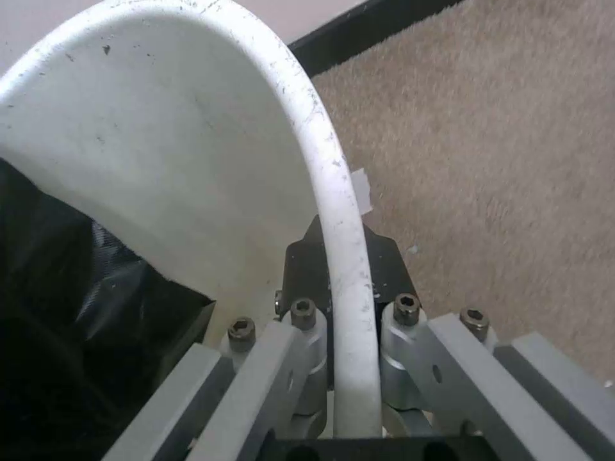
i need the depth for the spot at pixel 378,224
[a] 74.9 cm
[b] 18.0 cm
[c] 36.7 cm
c
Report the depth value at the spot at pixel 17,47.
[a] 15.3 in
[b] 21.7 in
a
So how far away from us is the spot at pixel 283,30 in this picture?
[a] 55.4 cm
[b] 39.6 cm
b
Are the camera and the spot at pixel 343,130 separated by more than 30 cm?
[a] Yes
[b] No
a
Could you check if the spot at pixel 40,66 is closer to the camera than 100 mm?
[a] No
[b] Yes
a
